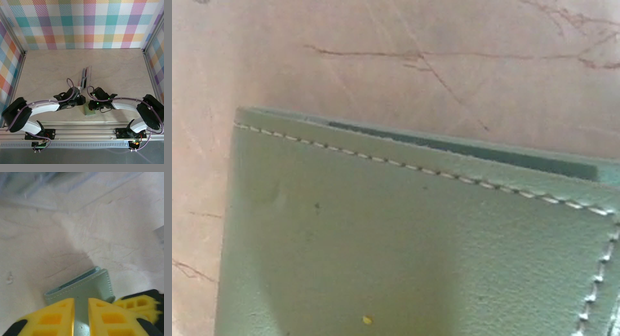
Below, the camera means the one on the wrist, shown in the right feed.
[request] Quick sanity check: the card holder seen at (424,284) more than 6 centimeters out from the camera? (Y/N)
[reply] Y
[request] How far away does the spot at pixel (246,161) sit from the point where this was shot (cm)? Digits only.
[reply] 9.8
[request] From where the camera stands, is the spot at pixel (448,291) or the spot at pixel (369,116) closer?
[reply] spot at pixel (448,291)
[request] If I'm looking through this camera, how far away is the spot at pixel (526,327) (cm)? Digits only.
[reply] 7.4
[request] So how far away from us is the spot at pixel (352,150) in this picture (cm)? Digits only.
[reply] 8.6
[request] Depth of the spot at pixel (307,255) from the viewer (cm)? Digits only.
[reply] 9.2
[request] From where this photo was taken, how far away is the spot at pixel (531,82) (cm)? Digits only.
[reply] 9.0
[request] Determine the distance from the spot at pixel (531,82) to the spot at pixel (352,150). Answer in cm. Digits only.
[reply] 3.2
